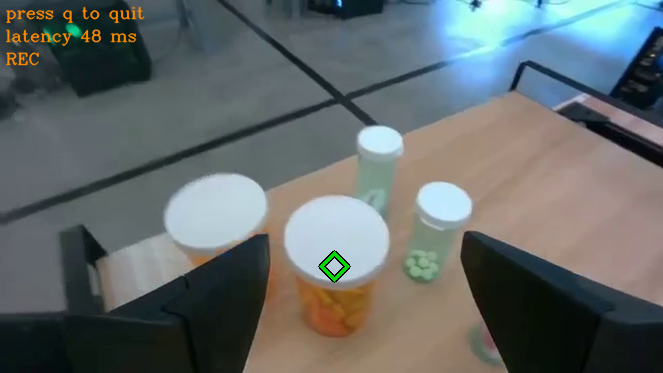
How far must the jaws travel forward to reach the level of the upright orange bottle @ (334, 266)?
18mm.
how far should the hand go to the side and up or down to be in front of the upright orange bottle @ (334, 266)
11mm to the left, then 19mm down.
